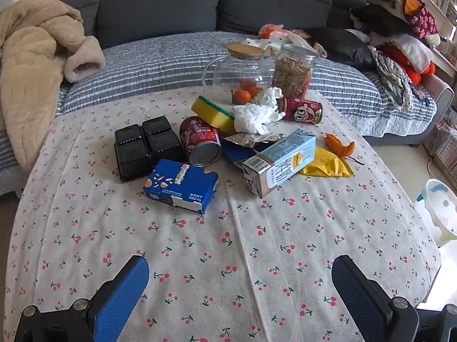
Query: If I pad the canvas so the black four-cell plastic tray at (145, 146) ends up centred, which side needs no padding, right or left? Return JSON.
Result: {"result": "right"}
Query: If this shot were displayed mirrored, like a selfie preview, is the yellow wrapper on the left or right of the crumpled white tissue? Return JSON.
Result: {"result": "left"}
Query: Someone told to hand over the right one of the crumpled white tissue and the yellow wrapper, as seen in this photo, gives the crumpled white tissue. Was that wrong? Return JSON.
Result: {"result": "yes"}
